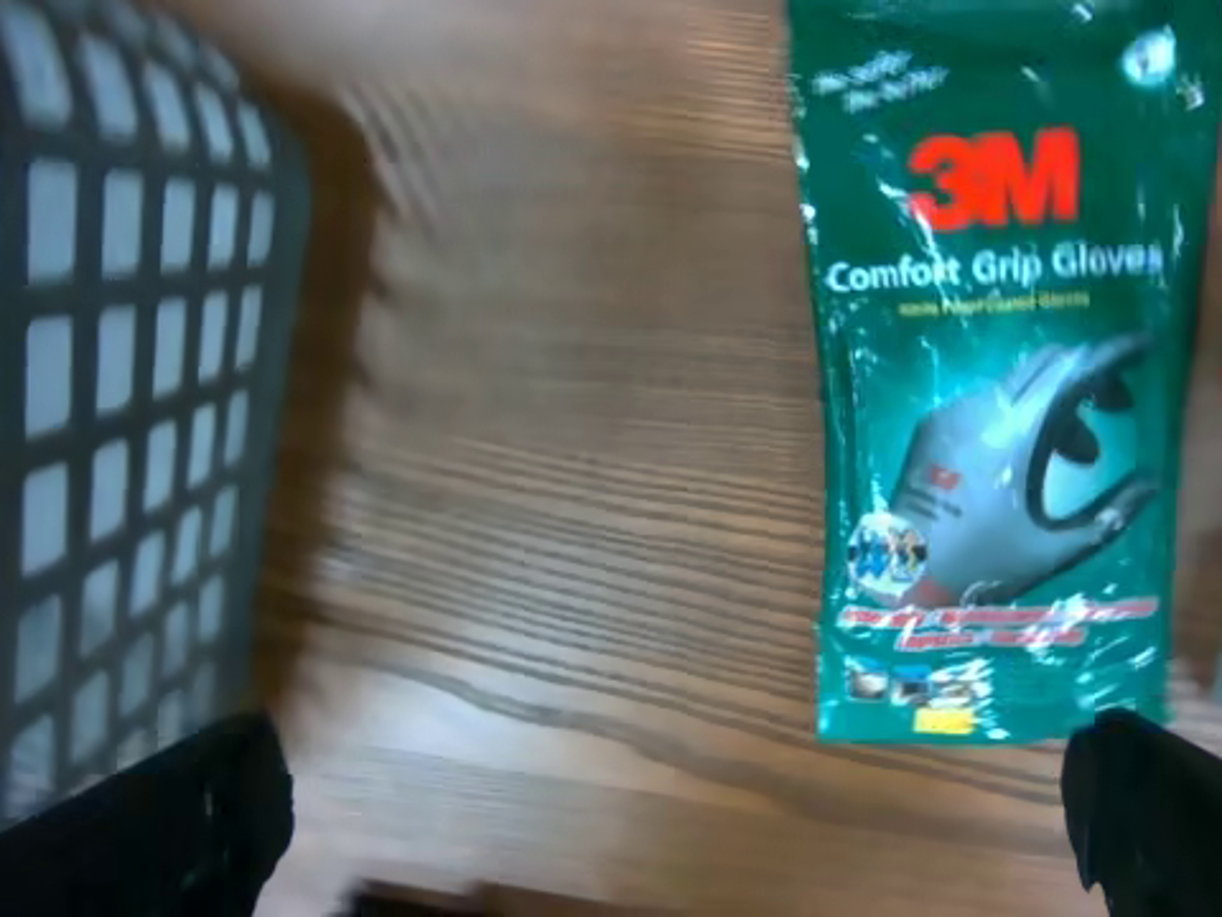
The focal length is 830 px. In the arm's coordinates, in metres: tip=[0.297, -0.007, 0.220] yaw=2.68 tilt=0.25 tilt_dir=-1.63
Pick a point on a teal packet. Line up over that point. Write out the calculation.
Teal packet: pixel (1006, 118)
Going straight down, the gripper lands at: (746, 414)
Offset right in the image ≈ 0.084 m
Offset up in the image ≈ 0.105 m
Image right, in the arm's axes = (cos(yaw), sin(yaw)) = (cos(2.68), sin(2.68)) = (-0.895, 0.445)
Image up, in the arm's axes = (-sin(yaw), cos(yaw)) = (-0.445, -0.895)
Move = offset right · image right + offset up · image up = 0.084 · (-0.895, 0.445) + 0.105 · (-0.445, -0.895) = (-0.122, -0.057) m
Goal = tip + move = (0.297, -0.007) + (-0.122, -0.057) = (0.175, -0.064) m
Length of the move = √((-0.122)² + (-0.057)²) = 0.135 m
Lined up already (within 0.02 m)? 0.135 ≥ 0.02, so no
